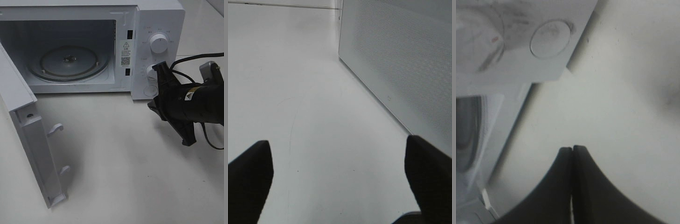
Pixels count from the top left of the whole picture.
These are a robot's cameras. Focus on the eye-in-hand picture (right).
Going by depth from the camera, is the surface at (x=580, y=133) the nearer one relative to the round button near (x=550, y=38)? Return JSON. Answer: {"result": false}
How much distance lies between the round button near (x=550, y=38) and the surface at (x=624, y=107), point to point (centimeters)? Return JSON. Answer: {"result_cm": 8.2}
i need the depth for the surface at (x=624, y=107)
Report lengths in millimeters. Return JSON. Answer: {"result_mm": 192}
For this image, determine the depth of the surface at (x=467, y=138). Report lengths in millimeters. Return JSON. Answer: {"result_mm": 324}
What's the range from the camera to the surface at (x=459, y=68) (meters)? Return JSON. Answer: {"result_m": 0.138}
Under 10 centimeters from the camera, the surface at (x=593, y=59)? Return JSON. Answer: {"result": false}
